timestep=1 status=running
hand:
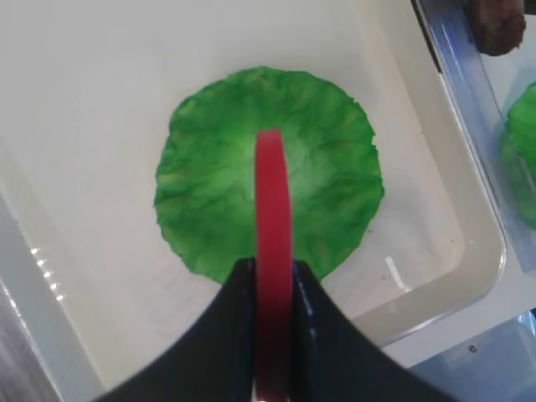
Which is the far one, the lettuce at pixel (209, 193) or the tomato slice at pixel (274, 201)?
The lettuce is further.
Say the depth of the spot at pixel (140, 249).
23.4cm from the camera.
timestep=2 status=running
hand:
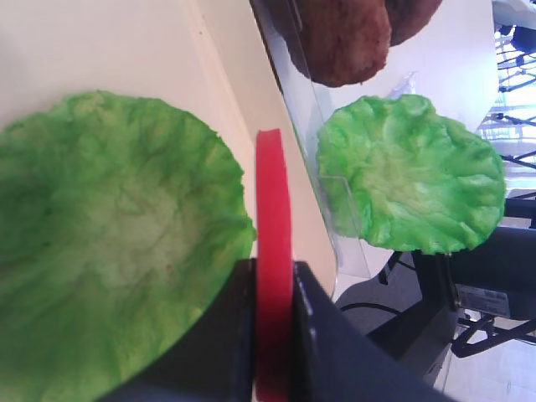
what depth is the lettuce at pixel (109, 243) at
Somewhere near 14.6cm.
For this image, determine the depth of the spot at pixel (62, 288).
It's about 13.6cm away.
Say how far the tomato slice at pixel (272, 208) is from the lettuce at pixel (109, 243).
It comes to 7.6cm.
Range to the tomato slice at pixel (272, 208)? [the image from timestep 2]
Looks like 9.8cm.
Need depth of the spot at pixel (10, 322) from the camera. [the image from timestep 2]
12.5cm.
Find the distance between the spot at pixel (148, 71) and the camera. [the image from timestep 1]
Depth: 22.5cm.
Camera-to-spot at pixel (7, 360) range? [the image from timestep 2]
Estimated at 12.4cm.
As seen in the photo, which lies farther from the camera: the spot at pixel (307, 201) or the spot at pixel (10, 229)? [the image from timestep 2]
The spot at pixel (307, 201) is farther.
